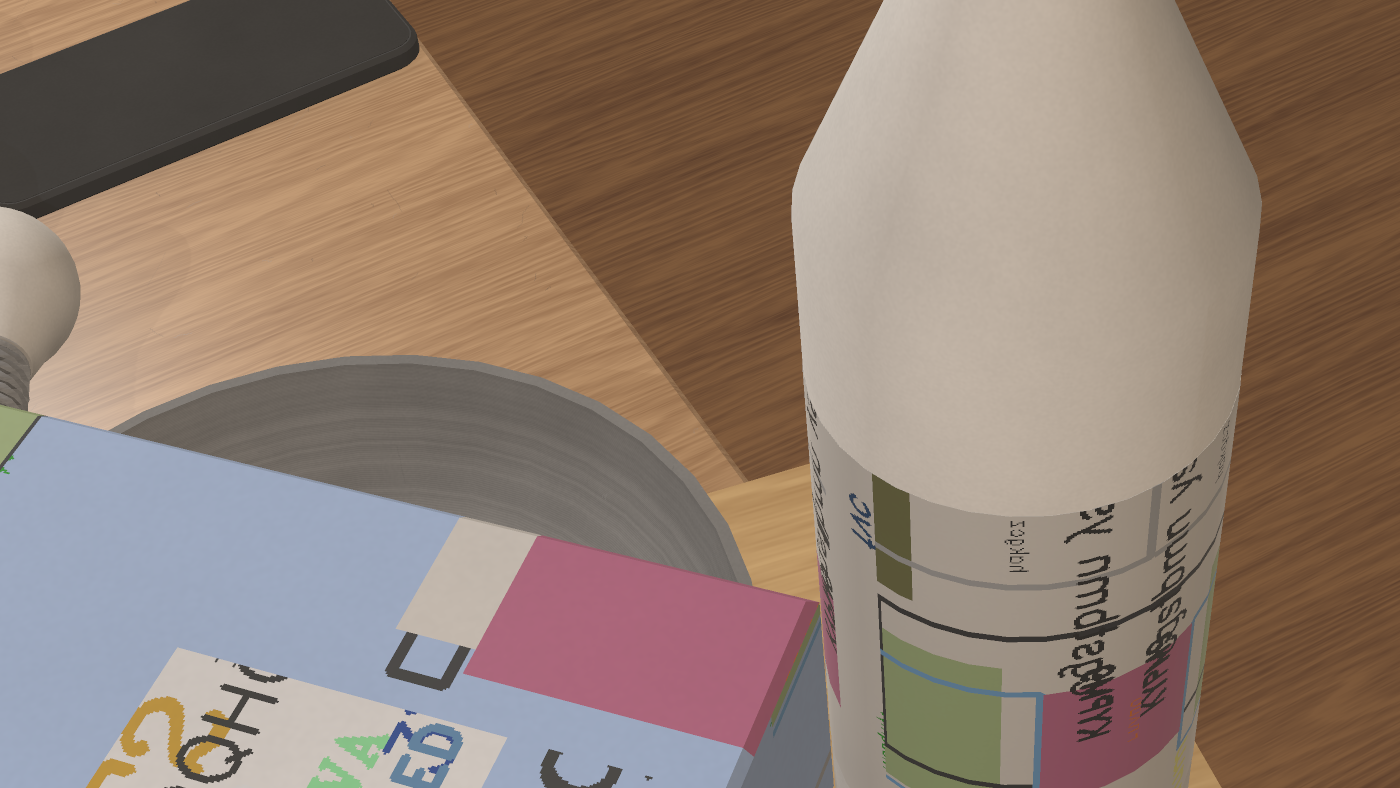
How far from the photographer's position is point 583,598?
0.171 metres

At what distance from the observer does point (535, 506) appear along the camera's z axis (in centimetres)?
54.0

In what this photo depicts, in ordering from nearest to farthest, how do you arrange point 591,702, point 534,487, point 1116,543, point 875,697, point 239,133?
point 591,702, point 1116,543, point 875,697, point 534,487, point 239,133

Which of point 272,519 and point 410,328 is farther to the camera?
point 410,328

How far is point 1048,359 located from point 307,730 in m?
0.190

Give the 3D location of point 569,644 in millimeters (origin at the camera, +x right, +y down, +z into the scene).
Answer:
(-10, 19, 168)

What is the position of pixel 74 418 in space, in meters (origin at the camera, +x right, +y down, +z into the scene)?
(-0.174, 0.007, 0.612)

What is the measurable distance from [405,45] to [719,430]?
1.054m

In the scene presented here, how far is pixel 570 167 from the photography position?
198.3 cm

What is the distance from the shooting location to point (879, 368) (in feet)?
1.144

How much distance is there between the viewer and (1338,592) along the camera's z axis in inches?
62.25

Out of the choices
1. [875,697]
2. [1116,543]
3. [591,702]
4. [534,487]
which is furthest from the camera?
[534,487]

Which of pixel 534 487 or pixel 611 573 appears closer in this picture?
pixel 611 573

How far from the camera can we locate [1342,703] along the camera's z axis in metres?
1.516

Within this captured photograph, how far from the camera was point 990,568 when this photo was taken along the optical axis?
1.217ft

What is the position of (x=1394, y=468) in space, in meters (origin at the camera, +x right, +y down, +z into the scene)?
(0.522, 0.056, 1.656)

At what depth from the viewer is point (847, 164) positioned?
34.2cm

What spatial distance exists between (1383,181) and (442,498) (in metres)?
1.491

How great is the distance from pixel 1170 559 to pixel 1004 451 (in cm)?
4.9

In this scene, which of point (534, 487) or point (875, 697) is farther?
point (534, 487)

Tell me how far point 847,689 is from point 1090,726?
1.95 inches

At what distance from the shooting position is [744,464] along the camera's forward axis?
1.716 meters

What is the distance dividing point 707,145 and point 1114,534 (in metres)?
1.641
